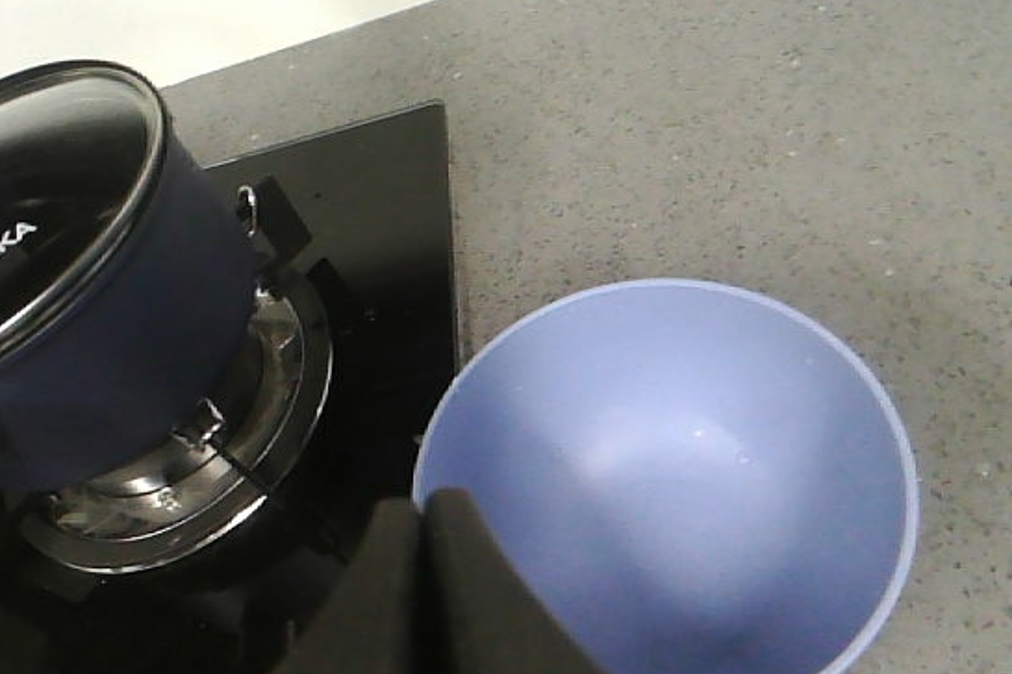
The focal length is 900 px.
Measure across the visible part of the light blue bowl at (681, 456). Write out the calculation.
Actual size ~ 14.8 cm
Edge pixels: (519, 321), (871, 640)
Size in the image = sqrt((871 - 519)**2 + (640 - 321)**2) = 475 px
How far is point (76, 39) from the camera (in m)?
0.598
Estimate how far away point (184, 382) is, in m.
0.354
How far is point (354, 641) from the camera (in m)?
0.080
